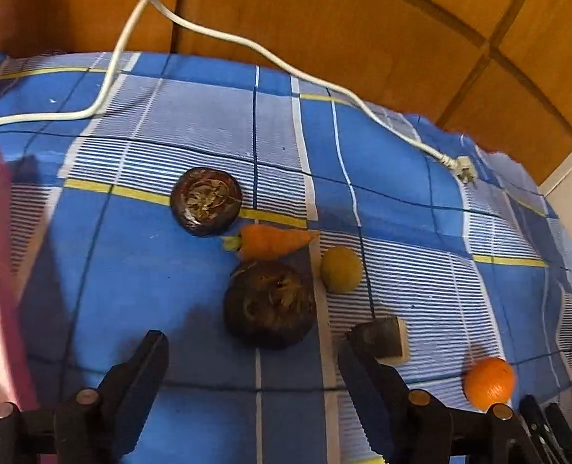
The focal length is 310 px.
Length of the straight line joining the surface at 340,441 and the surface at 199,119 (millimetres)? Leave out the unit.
249
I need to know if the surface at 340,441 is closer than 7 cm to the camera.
No
